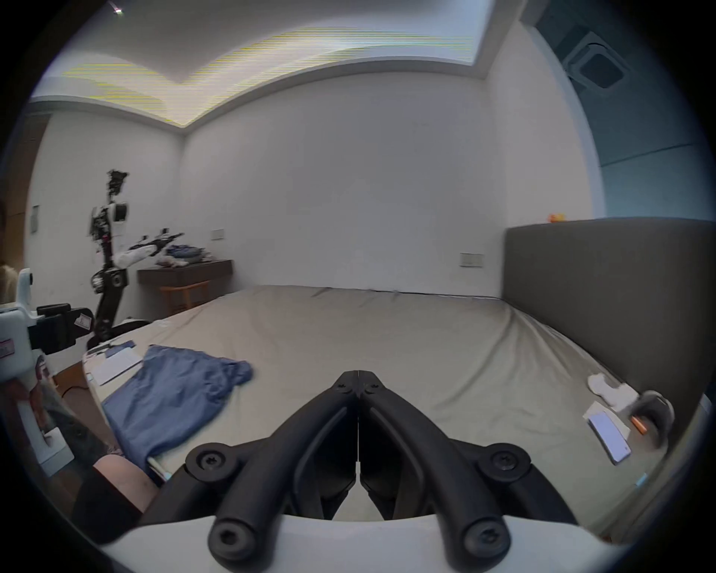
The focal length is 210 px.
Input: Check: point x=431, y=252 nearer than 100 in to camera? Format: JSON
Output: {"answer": true}
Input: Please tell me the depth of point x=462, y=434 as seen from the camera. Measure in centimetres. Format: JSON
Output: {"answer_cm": 31.9}
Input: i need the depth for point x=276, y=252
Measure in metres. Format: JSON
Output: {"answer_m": 1.637}
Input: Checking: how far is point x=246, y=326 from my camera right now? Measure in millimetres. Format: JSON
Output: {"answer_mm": 846}
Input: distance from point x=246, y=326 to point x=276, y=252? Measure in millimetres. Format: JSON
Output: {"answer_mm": 929}
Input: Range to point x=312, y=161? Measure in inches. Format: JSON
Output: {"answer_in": 56.3}
